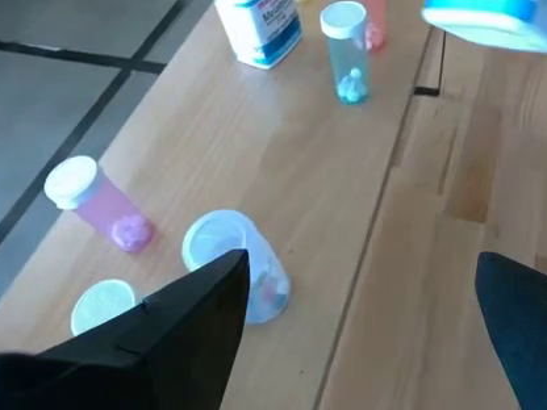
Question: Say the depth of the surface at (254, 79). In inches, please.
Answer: 12.4 inches

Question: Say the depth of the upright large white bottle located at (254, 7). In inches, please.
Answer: 10.9 inches

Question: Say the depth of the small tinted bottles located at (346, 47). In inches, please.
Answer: 9.7 inches

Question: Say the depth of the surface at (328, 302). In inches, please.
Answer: 8.5 inches

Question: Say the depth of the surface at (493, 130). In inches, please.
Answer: 16.1 inches

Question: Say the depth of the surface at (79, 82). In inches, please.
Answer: 83.1 inches

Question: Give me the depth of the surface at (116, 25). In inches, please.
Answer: 90.2 inches

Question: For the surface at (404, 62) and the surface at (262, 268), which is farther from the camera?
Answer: the surface at (404, 62)

